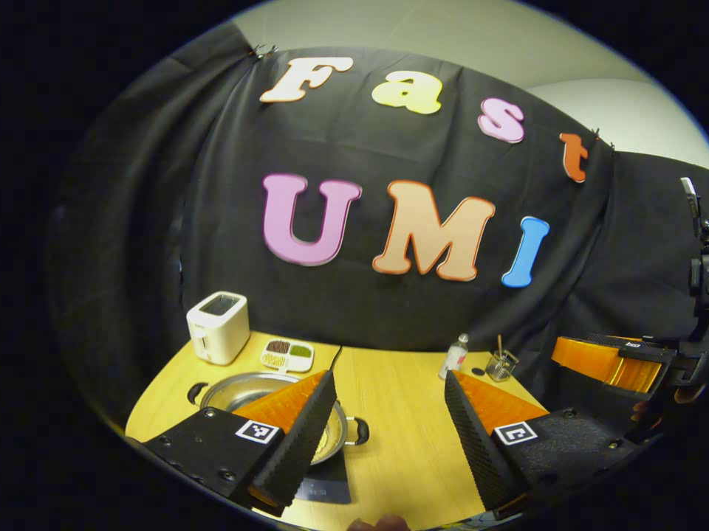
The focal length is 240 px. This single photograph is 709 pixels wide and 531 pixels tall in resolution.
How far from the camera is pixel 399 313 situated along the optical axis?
73.5 cm

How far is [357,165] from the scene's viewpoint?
62.6 cm

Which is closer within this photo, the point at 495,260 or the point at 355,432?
the point at 355,432

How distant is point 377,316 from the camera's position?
0.738 meters

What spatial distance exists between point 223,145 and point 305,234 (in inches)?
18.88

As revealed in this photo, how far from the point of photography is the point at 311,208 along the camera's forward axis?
66.0 centimetres

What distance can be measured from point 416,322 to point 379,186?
50.6 cm

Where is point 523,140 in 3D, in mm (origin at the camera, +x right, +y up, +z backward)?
(577, 523, -566)

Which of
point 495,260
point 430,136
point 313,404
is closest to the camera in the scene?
point 313,404

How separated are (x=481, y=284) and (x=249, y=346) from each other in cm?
79.6

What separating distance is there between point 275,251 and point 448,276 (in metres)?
0.540

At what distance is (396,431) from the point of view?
0.407 m

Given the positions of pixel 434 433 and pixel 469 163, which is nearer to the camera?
pixel 434 433

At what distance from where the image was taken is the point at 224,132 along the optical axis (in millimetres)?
603

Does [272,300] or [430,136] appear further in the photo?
[272,300]

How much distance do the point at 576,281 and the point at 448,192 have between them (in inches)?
29.33

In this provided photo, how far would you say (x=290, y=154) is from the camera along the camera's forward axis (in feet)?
2.052

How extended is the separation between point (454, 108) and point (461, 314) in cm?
81.9

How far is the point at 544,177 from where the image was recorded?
0.593m

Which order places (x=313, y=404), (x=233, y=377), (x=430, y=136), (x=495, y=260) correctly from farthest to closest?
(x=495, y=260) > (x=430, y=136) > (x=233, y=377) > (x=313, y=404)

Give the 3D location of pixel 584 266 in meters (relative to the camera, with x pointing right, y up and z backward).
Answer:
(0.965, 0.002, -0.646)

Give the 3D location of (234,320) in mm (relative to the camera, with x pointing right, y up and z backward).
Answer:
(-337, -167, -579)

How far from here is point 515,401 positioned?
8.0 cm
